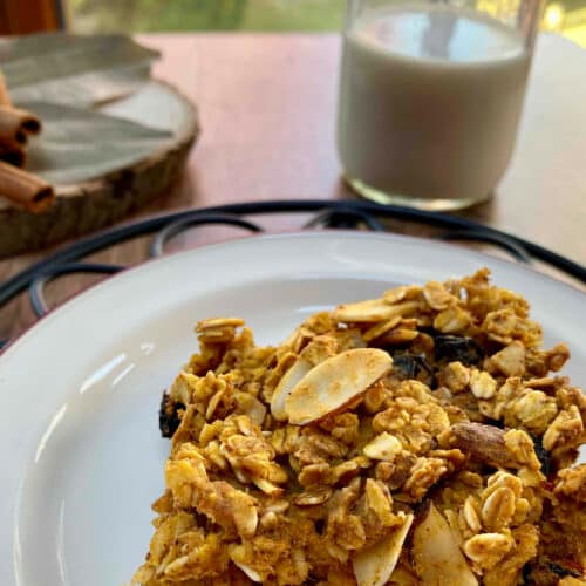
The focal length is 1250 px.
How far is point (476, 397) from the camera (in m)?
0.217
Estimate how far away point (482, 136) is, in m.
0.318
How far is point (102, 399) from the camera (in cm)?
24.7
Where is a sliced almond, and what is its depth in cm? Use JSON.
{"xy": [335, 383], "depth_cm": 21.4}
